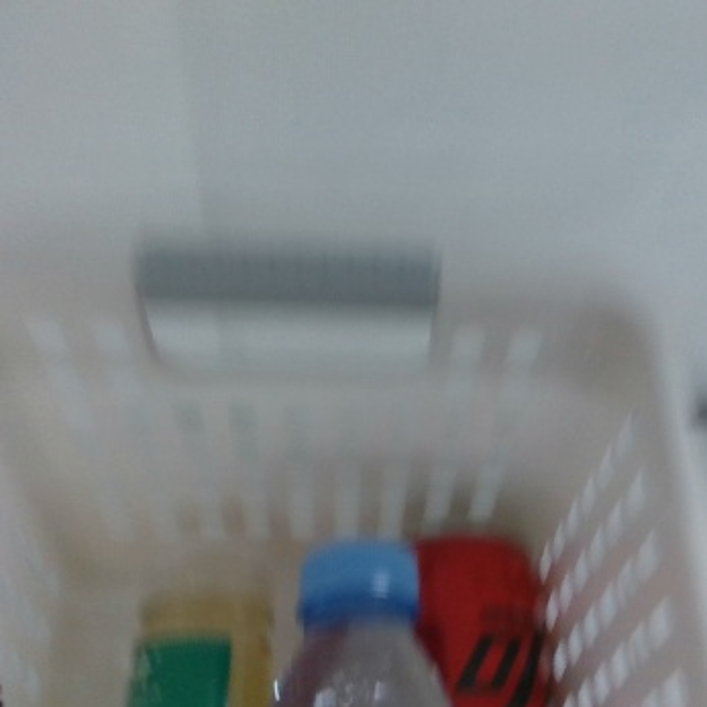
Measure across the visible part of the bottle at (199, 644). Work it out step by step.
Physical size ≈ 4.3 cm
Opposite edges: (137, 643), (267, 647)
Size in pixels = √((267 − 137)² + (647 − 643)²) = 130 px
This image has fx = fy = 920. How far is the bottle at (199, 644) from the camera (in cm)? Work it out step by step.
Depth = focal length × physical size ÷ size in pixels = 920 × 4.3 ÷ 130 = 30.4 cm
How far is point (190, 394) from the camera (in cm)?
27.0
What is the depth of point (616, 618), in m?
0.27
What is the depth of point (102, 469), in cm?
30.0
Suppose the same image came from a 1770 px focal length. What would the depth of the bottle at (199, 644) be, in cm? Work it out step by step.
Depth = focal length × physical size ÷ size in pixels = 1770 × 4.3 ÷ 130 = 58.5 cm
